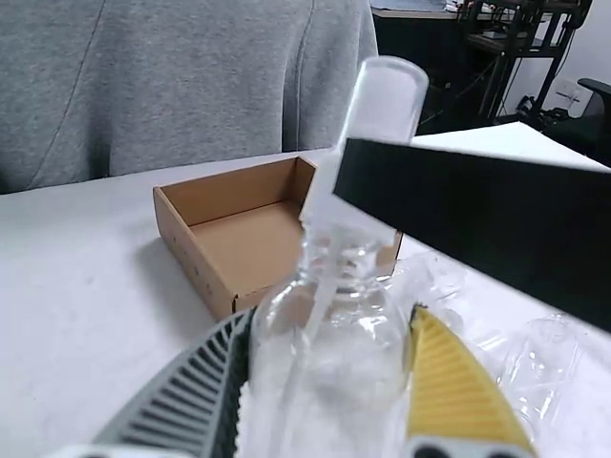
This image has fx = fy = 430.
cardboard box position in the image: (239, 239)
